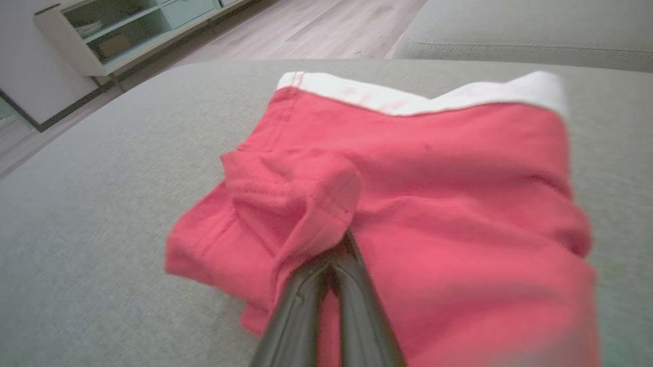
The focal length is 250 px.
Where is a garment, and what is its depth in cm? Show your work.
Pixel: (408, 204)
Endpoints: (179, 219), (586, 219)
Size in pixels = 586 - 179 = 407 px
True size: about 15.7 cm
Depth = focal length * true size / size in pixels = 250 * 15.7 / 407 = 9.6 cm
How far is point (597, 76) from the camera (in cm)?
18.3
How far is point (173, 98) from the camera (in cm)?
32.8
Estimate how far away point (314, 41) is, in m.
1.444
